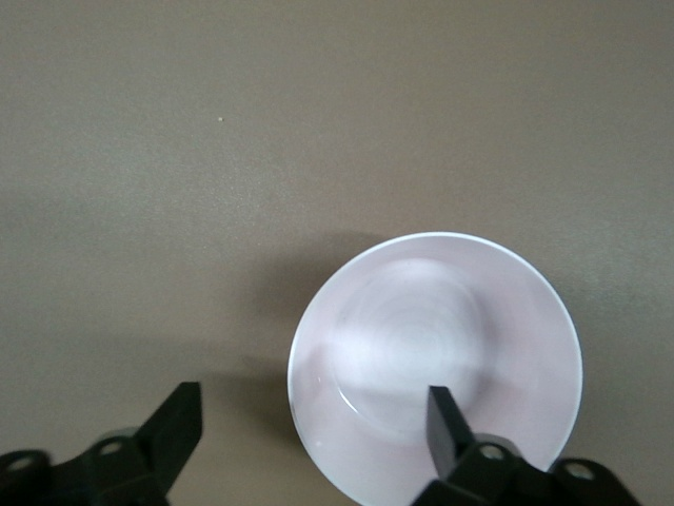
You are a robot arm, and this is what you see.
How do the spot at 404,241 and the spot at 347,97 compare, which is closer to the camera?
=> The spot at 404,241
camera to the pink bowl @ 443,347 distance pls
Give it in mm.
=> 204 millimetres
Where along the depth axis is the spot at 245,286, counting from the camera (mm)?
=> 204 millimetres
